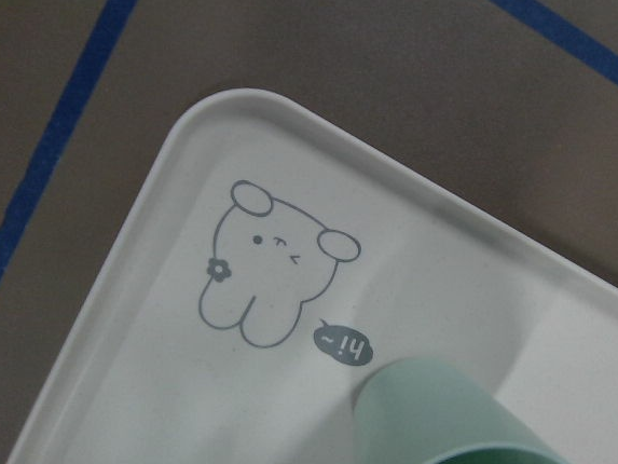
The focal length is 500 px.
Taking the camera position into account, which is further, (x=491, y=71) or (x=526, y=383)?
(x=526, y=383)

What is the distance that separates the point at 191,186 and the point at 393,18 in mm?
104

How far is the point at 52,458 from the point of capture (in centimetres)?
22.1

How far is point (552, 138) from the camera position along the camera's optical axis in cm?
20.8

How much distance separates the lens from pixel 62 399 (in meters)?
0.217

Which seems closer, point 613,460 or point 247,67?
point 247,67

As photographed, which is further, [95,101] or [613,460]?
[613,460]

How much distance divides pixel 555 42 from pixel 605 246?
9.1cm

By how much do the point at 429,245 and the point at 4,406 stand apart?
0.647 feet

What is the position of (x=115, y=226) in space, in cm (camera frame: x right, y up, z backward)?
(-8.0, 0.2, -20.7)

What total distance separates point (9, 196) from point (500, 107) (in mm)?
204

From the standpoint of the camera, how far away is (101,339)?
0.213 meters

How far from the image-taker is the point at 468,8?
0.643 ft

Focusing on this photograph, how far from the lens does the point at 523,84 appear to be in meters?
0.203

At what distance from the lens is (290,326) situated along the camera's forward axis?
0.216 metres

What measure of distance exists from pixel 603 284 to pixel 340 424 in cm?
13.1

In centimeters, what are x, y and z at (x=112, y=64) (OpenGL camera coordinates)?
(-7.6, 6.5, -19.5)

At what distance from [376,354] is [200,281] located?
83mm

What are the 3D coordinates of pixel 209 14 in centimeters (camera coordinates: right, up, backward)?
(-3.8, 8.4, -19.2)

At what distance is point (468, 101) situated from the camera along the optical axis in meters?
0.203

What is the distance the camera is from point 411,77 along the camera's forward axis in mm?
200
